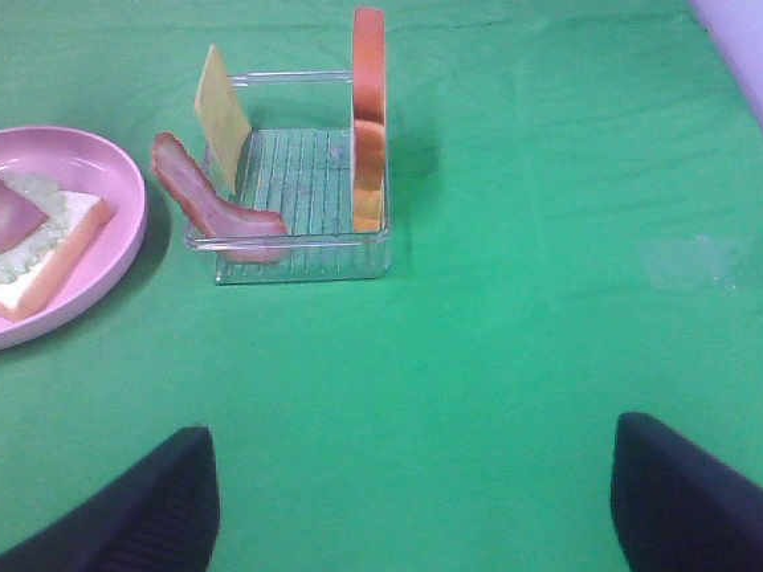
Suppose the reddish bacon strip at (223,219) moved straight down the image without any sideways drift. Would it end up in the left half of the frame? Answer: yes
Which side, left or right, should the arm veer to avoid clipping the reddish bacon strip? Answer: right
